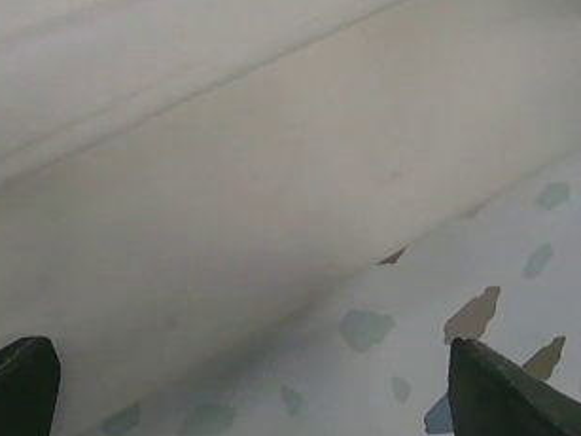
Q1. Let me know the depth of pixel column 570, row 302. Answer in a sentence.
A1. The camera is separated from pixel column 570, row 302 by 21.3 centimeters.

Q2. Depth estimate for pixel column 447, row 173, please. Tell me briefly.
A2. The depth at pixel column 447, row 173 is 18.8 centimeters.

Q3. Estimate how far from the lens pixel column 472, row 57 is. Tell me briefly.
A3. The depth at pixel column 472, row 57 is 18.5 centimeters.

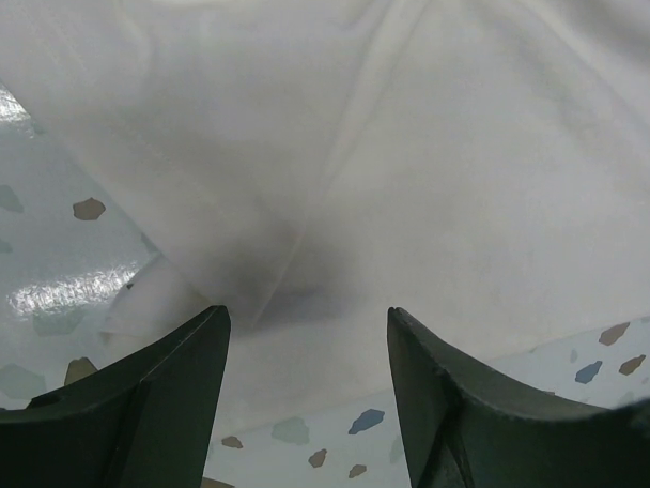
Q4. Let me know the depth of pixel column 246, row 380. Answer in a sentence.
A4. The camera is separated from pixel column 246, row 380 by 18.2 centimeters.

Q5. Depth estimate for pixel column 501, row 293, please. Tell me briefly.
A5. The depth at pixel column 501, row 293 is 20.3 centimeters.

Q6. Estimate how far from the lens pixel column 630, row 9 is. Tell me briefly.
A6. The depth at pixel column 630, row 9 is 17.6 centimeters.

